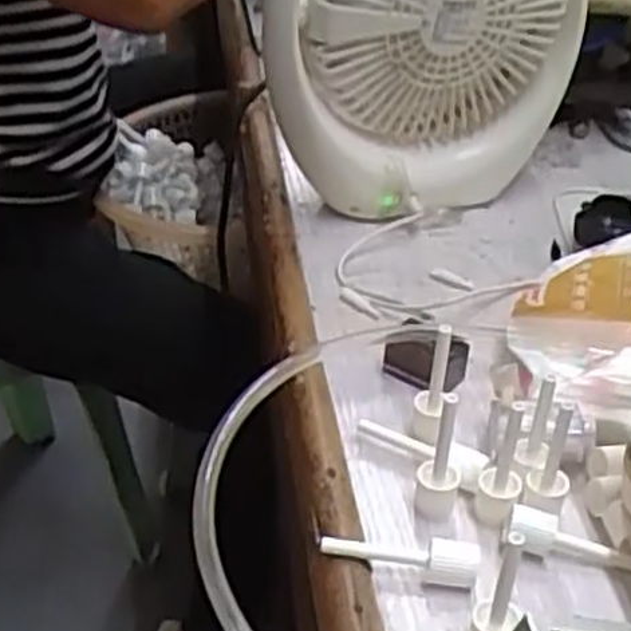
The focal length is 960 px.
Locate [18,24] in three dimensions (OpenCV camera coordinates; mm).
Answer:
(-242, -237, 835)

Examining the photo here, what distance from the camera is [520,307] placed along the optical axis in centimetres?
50.0

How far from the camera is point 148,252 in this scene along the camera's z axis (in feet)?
3.192

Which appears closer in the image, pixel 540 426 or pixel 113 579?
pixel 540 426

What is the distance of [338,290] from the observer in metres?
0.558

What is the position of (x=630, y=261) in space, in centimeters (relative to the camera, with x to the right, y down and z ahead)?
(16.3, -2.8, 48.6)

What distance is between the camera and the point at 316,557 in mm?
396

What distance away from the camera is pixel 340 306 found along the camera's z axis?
55.2cm

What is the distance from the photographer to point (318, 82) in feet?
1.987

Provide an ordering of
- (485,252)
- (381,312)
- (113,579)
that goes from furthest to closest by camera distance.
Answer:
(113,579) → (485,252) → (381,312)

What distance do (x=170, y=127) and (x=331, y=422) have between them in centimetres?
78.7

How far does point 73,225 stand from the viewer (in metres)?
0.898

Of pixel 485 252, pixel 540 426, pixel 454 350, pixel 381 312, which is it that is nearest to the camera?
pixel 540 426

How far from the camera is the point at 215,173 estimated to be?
3.608 ft

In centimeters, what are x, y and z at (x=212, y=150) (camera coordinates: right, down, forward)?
(-11.6, -18.8, 113.5)

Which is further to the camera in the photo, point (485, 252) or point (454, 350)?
point (485, 252)

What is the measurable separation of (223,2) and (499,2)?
474mm

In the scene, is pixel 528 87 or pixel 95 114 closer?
pixel 528 87

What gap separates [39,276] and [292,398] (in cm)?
49.7

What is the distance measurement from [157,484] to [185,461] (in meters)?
0.064

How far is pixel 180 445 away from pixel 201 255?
53.0 centimetres

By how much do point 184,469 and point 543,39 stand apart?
98.6cm

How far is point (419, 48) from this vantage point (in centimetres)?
57.0
